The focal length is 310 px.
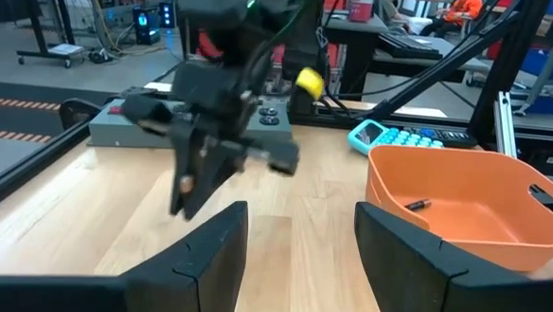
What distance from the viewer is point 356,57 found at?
101.1cm

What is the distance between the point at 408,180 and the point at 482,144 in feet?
0.987

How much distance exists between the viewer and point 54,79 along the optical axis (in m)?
3.209

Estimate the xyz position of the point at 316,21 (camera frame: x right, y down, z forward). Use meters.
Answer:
(0.068, -0.226, 0.518)

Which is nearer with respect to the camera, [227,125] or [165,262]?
[165,262]

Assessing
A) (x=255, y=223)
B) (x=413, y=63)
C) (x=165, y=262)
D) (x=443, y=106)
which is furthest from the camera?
(x=443, y=106)

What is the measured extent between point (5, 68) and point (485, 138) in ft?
14.728

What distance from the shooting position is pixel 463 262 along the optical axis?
6.3 cm

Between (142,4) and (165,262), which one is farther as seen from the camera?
(142,4)

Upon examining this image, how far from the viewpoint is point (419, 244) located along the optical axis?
7.2 cm

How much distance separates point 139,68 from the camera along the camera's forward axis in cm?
373.7

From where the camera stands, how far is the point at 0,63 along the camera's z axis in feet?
11.585

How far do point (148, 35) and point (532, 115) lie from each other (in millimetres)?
5154

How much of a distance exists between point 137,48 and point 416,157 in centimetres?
489.3

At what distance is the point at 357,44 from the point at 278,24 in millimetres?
749

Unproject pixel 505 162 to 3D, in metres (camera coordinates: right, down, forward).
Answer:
(0.294, 0.009, 0.388)

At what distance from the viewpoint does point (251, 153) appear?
29.5 centimetres

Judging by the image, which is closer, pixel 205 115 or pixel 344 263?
pixel 205 115

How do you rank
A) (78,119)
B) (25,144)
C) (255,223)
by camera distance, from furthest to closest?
1. (25,144)
2. (78,119)
3. (255,223)

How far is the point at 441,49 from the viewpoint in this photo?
102.5 centimetres

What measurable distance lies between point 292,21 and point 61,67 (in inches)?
163.60

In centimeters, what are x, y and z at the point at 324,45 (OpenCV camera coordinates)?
(8.4, -19.4, 54.0)

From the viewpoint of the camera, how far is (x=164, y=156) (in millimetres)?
481
